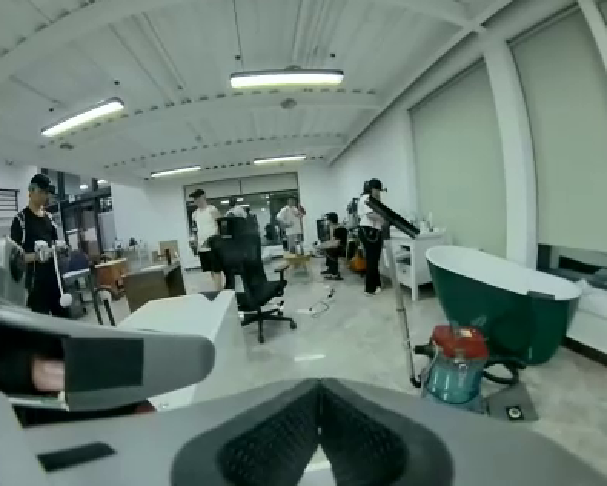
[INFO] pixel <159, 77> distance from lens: 7.1 feet
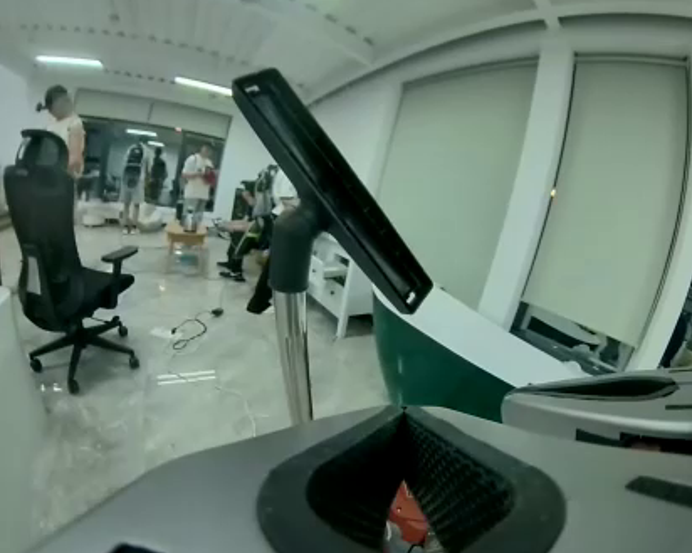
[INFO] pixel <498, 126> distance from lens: 5.1 feet
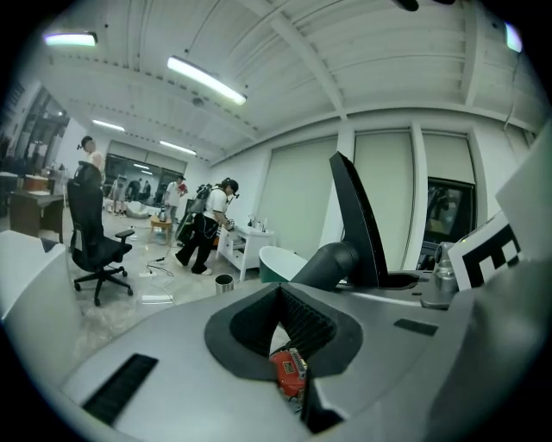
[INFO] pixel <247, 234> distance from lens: 6.1 feet
